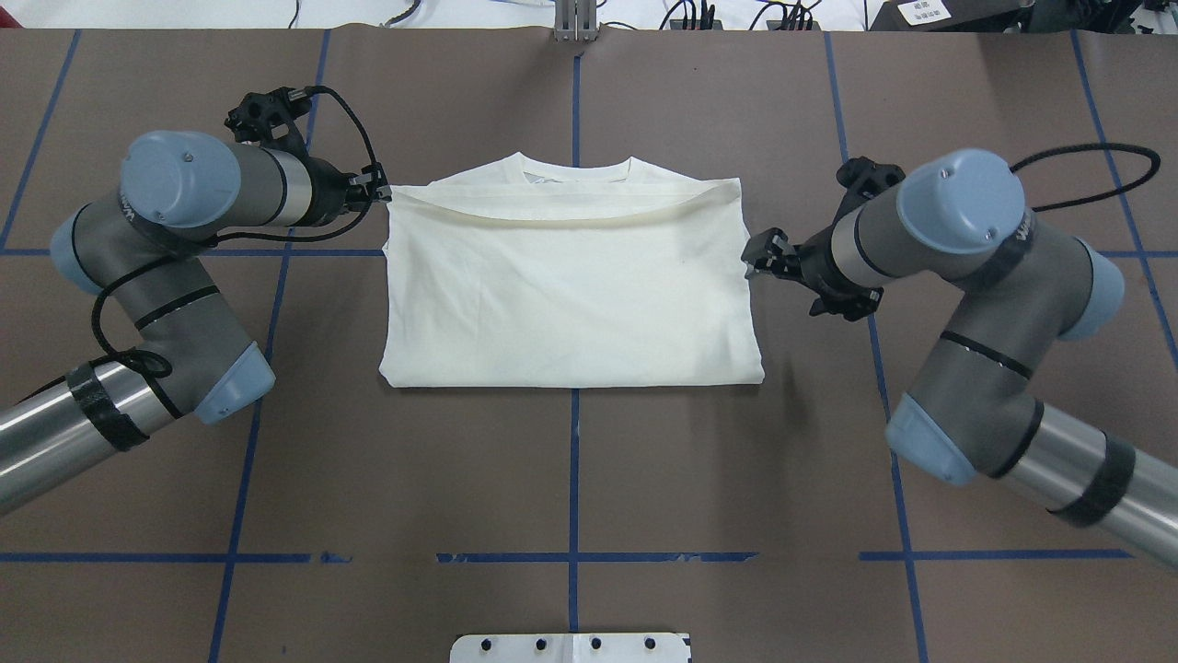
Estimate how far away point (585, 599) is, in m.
0.742
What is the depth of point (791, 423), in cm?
81.9
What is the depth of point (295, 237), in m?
0.898
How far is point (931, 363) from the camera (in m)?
0.544
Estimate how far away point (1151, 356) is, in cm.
85.8
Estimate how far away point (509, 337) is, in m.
0.843
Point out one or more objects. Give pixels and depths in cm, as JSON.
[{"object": "aluminium frame post", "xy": [575, 20], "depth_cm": 99.1}]
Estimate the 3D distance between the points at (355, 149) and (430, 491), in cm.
51.5
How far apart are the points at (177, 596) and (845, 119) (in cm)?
109.2
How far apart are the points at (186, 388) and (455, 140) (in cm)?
54.7
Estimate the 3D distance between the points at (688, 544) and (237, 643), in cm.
52.1
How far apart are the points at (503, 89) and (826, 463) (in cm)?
71.5
